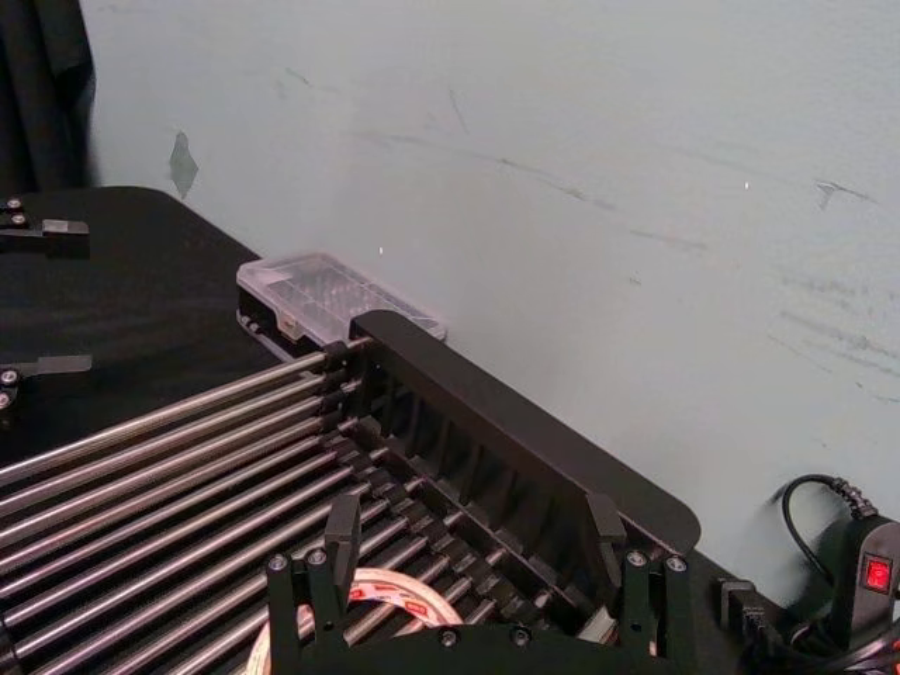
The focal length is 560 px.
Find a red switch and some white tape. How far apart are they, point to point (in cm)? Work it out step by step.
Red switch: pixel (871, 577), depth ≈ 24.5 cm
White tape: pixel (408, 598), depth ≈ 25.5 cm
Offset across the image ≈ 20.8 cm
Depth offset = 25.5 - 24.5 = 1.0 cm
Total distance = √(offset across the image² + depth offset²) = √(20.8² + 1.0²) = 20.8 cm
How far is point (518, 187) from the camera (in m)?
0.353
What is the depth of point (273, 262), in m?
0.467
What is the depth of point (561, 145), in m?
0.324
